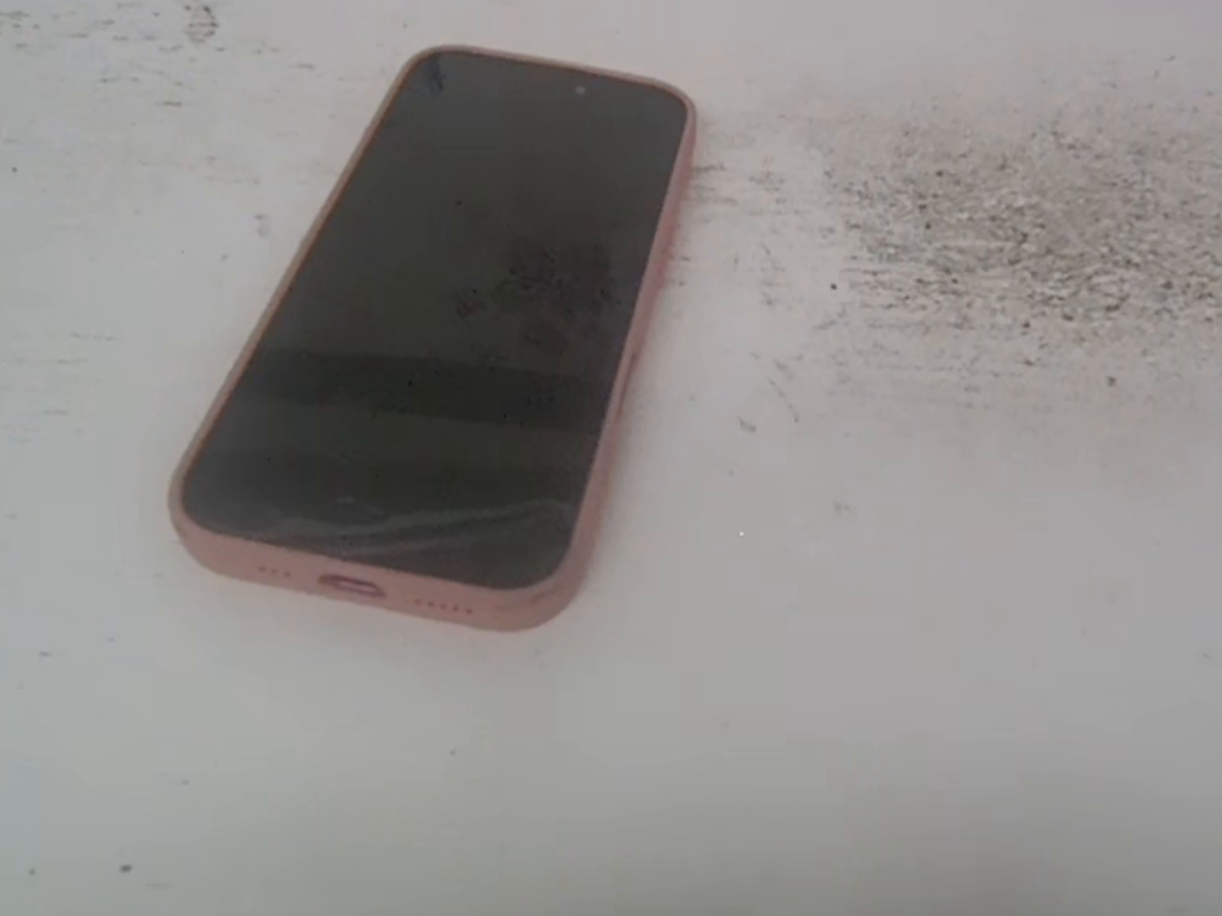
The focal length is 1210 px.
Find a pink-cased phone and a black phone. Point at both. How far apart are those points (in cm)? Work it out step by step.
Pink-cased phone: at (294, 569), depth ≈ 21.4 cm
Black phone: at (402, 449), depth ≈ 22.8 cm
Difference in the image plane ≈ 2.5 cm
Depth difference = 22.8 - 21.4 = 1.4 cm
Straight-line distance = √(difference in the image plane² + depth difference²) = √(2.5² + 1.4²) = 2.9 cm
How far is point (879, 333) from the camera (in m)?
0.272
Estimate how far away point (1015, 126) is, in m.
0.330
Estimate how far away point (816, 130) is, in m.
0.320
